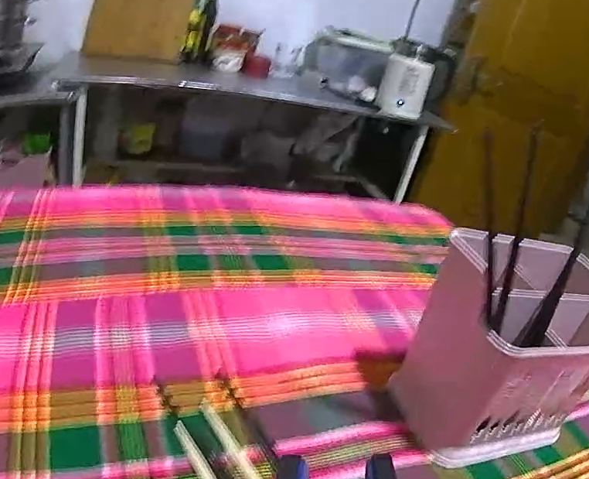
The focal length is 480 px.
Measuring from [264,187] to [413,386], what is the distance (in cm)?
126.0

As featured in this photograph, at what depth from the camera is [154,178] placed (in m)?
1.62

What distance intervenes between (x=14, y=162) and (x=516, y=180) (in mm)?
1806

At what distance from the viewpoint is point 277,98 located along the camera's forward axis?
1249 mm

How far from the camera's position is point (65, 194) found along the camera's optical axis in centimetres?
55.5

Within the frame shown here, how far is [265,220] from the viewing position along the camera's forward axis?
589 millimetres

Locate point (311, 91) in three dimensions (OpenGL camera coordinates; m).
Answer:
(0.043, 0.459, -1.419)

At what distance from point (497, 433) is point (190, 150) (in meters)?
1.44

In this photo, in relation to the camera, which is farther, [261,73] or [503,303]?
[261,73]

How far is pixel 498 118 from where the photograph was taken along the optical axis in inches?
63.92

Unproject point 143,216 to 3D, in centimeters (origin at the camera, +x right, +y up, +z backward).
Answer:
(-17.5, 3.2, -53.6)

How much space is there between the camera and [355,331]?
1.383ft

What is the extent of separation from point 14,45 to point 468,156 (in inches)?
60.87

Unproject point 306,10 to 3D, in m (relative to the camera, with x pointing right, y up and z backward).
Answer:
(0.024, 0.840, -1.587)

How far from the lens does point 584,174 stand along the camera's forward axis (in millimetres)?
3160

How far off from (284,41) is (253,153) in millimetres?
434

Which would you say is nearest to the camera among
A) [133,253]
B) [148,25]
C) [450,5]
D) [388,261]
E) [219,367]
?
[219,367]

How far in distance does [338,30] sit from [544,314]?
4.557ft

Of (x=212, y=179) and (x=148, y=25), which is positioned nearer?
(x=148, y=25)

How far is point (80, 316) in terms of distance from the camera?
0.36 meters

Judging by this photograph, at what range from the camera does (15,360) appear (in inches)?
11.91

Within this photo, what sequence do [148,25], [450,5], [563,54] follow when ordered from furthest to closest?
[450,5] > [563,54] > [148,25]
